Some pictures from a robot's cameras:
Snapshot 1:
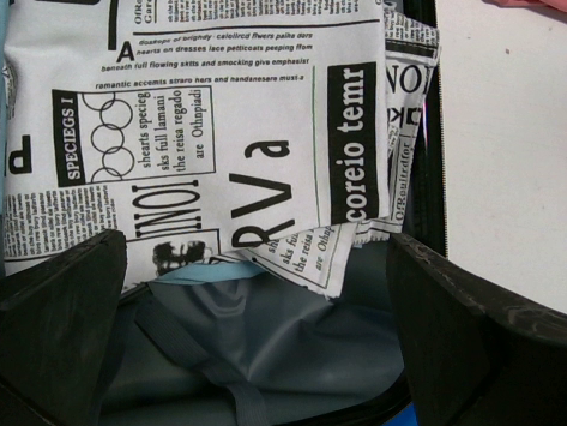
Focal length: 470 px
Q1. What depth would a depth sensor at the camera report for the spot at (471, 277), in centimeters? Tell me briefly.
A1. About 10.5 cm.

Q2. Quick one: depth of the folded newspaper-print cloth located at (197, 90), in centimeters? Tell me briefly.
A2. Its depth is about 29.3 cm.

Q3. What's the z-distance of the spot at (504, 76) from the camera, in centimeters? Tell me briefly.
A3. I'd say 51.0 cm.

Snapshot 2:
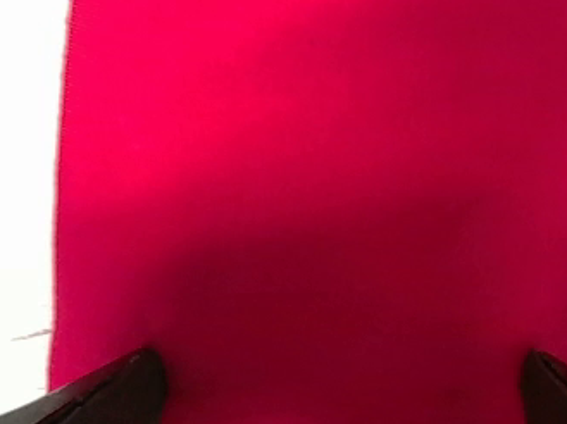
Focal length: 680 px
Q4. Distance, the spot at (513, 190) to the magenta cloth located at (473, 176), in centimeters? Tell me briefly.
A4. ~0.9 cm

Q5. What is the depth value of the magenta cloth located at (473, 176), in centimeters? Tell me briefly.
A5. Approximately 13.3 cm.

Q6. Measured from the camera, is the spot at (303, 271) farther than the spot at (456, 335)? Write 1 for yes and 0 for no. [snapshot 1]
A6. 1

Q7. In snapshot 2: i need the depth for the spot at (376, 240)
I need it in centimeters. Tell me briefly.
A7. Somewhere near 13.8 cm.

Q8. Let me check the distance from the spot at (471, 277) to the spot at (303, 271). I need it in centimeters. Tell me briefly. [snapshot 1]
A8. They're about 21.4 cm apart.

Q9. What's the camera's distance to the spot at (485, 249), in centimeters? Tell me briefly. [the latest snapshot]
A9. Estimated at 13.6 cm.

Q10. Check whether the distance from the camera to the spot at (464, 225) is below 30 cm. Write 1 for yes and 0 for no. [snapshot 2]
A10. 1

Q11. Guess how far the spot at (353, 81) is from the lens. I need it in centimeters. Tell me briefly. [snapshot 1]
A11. Approximately 30.7 cm.

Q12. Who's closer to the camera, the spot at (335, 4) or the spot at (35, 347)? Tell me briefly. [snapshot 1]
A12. The spot at (35, 347) is closer to the camera.

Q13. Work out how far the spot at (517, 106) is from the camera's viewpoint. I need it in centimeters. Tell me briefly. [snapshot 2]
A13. Estimated at 12.9 cm.

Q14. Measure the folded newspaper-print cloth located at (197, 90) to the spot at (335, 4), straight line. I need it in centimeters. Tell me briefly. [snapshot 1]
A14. Straight line: 10.6 cm.

